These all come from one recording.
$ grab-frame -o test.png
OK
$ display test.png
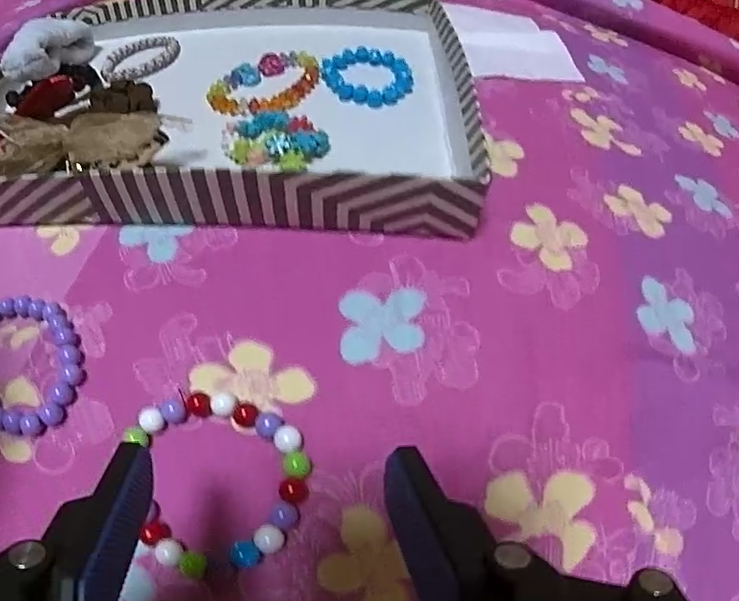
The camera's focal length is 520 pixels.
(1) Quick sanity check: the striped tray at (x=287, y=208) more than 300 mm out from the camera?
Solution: no
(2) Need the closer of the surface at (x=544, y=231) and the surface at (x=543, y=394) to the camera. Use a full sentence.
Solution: Looking at the surface at (x=544, y=231) and the surface at (x=543, y=394), what sits nearer the lens is the surface at (x=543, y=394).
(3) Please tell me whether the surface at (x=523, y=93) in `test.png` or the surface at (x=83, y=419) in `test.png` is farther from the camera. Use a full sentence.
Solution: In terms of distance to the camera, between the surface at (x=523, y=93) in `test.png` and the surface at (x=83, y=419) in `test.png` the larger belongs to the surface at (x=523, y=93) in `test.png`.
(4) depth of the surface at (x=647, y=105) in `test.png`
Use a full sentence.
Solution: The surface at (x=647, y=105) in `test.png` has a depth from the camera of 340 mm.
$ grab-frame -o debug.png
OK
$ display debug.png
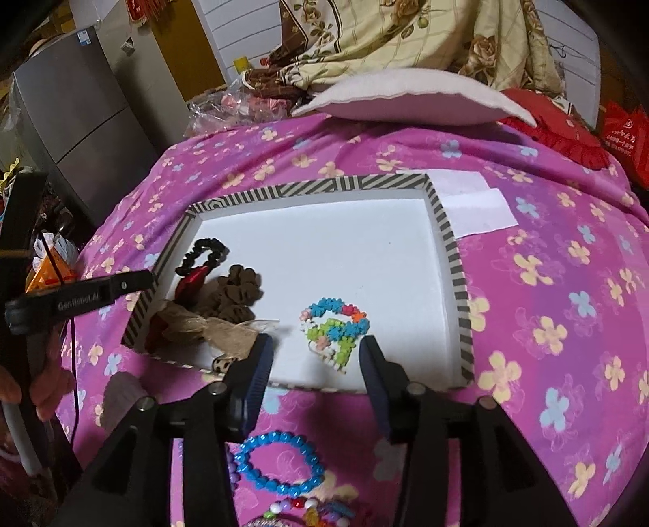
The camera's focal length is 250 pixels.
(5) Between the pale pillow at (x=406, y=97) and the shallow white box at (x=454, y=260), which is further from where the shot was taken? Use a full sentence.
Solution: Ranking the shallow white box at (x=454, y=260) and the pale pillow at (x=406, y=97) by depth, the farther comes out as the pale pillow.
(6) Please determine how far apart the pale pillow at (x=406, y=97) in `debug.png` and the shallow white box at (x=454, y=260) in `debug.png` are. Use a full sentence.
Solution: distance from the pale pillow at (x=406, y=97) in `debug.png` to the shallow white box at (x=454, y=260) in `debug.png` is roughly 299 mm
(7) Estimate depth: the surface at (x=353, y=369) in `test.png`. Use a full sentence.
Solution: The surface at (x=353, y=369) in `test.png` appears at a camera distance of 194 mm.
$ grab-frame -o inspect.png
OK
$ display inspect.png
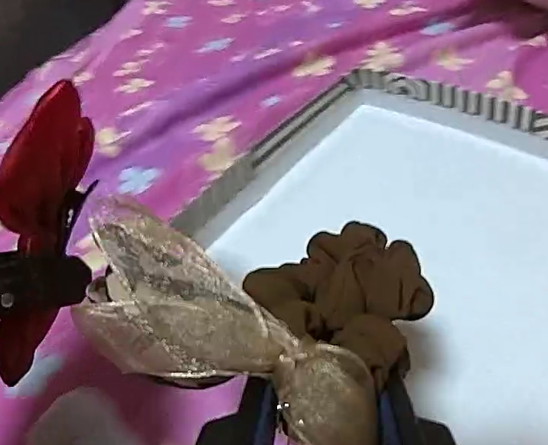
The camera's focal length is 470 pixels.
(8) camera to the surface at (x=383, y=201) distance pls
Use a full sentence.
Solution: The distance between the lens and the surface at (x=383, y=201) is 293 mm.
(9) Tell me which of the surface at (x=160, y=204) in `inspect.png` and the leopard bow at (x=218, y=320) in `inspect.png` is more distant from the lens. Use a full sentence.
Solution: Between the surface at (x=160, y=204) in `inspect.png` and the leopard bow at (x=218, y=320) in `inspect.png`, the one lying at greater depth is the surface at (x=160, y=204) in `inspect.png`.
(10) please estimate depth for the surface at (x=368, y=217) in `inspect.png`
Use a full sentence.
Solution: The surface at (x=368, y=217) in `inspect.png` has a depth from the camera of 285 mm.
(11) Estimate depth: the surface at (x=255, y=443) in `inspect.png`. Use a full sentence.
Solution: The distance from the camera to the surface at (x=255, y=443) in `inspect.png` is 90 mm.
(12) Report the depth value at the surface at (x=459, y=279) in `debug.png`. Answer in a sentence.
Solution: The distance between the camera and the surface at (x=459, y=279) in `debug.png` comes out to 168 mm.
